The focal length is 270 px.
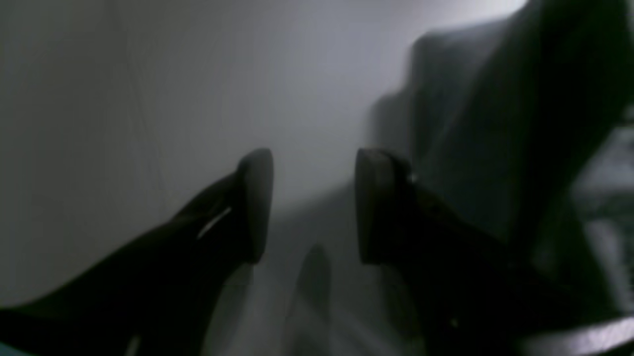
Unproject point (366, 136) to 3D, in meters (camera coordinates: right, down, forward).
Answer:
(0.026, -0.027, 0.161)

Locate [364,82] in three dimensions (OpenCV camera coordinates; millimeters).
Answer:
(26, -61, 166)

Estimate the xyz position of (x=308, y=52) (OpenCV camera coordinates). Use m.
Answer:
(-0.008, -0.078, 0.162)

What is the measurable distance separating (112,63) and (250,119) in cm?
8.0

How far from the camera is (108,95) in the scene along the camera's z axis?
14.3cm

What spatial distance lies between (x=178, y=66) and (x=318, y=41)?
8.2 centimetres

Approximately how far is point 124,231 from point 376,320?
14.2 centimetres

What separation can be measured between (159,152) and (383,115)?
129 mm

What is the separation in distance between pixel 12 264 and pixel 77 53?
113 millimetres

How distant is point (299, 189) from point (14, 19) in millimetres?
178

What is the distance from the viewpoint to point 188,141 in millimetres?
147

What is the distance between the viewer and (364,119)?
0.162 metres

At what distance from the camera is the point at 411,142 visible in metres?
0.163

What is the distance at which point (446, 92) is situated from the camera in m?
0.165

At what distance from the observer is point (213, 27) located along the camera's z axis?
0.508 ft

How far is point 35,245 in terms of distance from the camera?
13.0 cm

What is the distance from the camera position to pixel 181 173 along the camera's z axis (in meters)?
0.144

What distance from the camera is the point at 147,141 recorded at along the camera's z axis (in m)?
0.144
